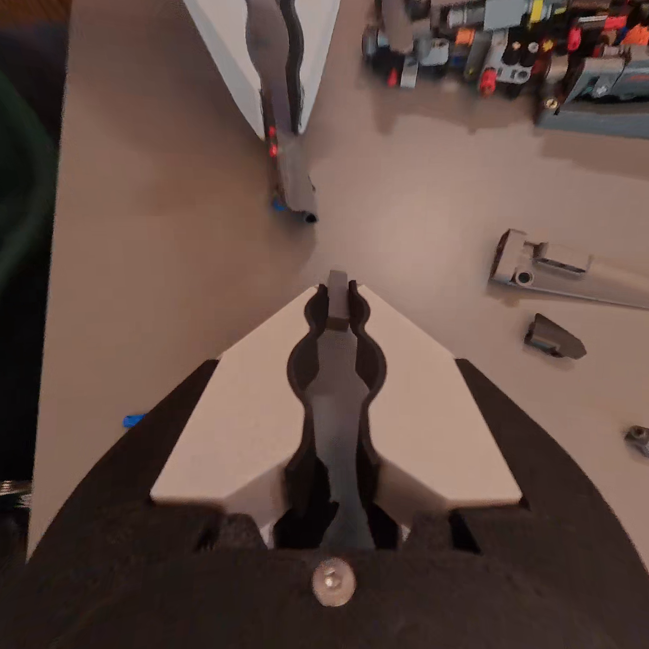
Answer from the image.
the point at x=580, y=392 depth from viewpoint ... 15.2 cm
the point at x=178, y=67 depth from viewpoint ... 22.3 cm
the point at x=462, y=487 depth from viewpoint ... 6.5 cm
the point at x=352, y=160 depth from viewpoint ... 19.5 cm
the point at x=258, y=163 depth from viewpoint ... 19.9 cm
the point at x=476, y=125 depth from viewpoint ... 19.6 cm
